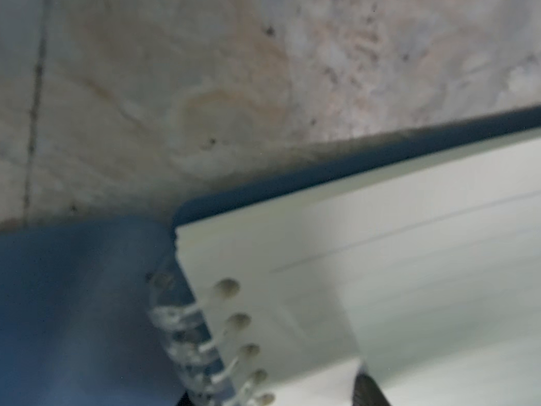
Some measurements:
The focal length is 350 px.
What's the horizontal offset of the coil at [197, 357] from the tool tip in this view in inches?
Left 0.7 in
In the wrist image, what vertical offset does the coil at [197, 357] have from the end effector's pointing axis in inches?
Up 1.0 in
